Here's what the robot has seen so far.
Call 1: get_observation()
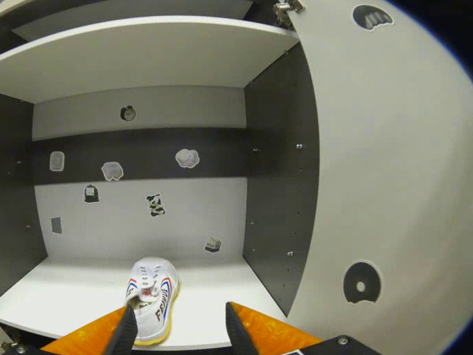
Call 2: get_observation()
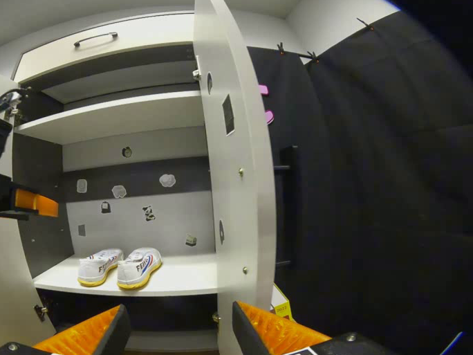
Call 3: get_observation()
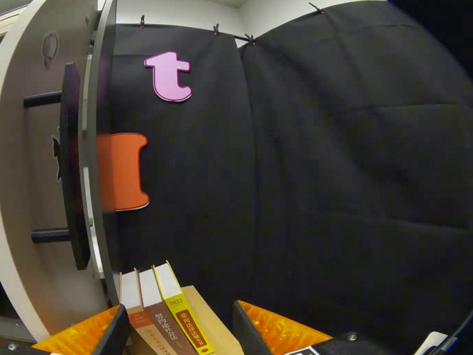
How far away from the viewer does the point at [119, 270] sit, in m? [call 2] About 0.37 meters.
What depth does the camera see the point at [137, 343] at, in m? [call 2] About 0.36 meters.
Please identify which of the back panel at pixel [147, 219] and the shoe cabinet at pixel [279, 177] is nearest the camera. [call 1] The shoe cabinet.
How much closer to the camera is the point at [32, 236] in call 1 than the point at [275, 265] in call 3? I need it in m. 0.61 meters.
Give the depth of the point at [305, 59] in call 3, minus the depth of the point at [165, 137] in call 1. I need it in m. 0.39 meters.
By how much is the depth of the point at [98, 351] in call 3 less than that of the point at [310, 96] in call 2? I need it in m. 1.01 meters.
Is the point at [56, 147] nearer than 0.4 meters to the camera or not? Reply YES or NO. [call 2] NO.
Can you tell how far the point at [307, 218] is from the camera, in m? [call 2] About 0.96 meters.
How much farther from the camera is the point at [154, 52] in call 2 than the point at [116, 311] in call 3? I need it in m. 0.35 meters.
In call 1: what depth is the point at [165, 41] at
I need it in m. About 0.24 meters.
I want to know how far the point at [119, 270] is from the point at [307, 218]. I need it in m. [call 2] About 0.82 meters.
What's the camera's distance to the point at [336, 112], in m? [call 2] About 1.03 meters.
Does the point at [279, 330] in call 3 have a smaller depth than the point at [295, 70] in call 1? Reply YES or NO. YES.
